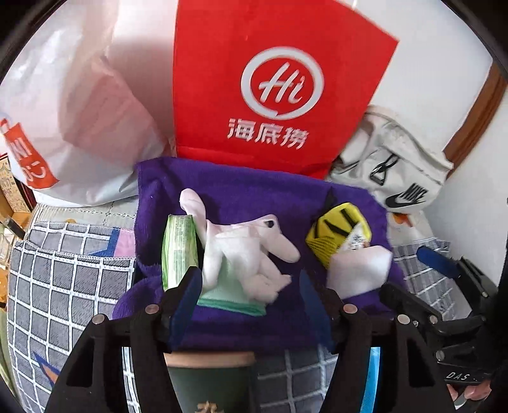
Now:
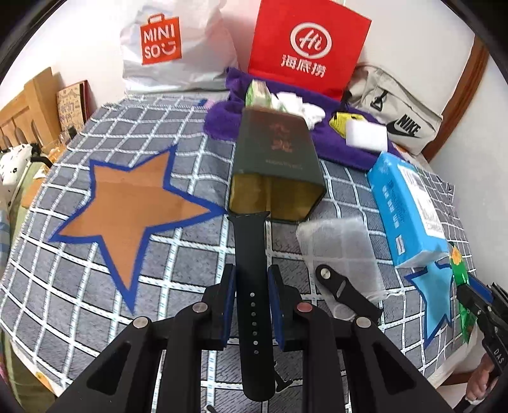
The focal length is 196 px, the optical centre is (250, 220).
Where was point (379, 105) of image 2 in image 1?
[382, 176]
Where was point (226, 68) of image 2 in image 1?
[136, 165]
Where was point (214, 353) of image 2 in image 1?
out of view
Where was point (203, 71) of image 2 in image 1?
[101, 182]
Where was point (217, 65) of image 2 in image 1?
[120, 168]
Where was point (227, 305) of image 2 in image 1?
on the gripper
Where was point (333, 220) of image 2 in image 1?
out of view
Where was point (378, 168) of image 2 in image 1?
hidden
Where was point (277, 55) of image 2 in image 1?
[220, 120]
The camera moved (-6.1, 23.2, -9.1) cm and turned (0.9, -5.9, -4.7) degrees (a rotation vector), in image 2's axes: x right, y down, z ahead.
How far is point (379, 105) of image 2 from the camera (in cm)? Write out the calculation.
Match in image 1: (382, 176)
Lens distortion: too large to triangulate
Estimated depth ~ 34.0 cm
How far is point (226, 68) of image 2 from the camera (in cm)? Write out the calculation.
Match in image 1: (136, 165)
Lens distortion: too large to triangulate
Estimated depth ~ 30.1 cm
